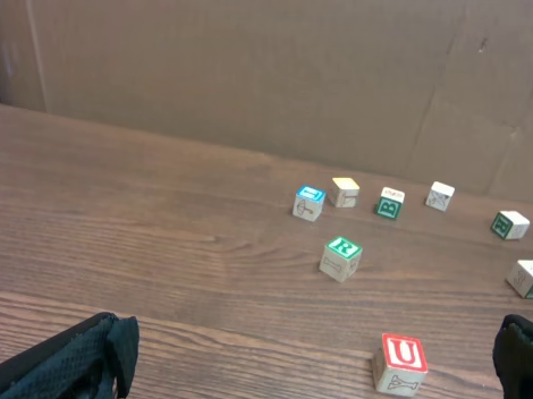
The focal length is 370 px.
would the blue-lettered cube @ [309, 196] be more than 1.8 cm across Yes.
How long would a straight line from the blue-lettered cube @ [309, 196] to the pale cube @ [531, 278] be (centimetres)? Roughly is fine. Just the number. 26
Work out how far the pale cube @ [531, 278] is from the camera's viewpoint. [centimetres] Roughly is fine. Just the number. 39
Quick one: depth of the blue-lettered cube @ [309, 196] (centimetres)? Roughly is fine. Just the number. 45
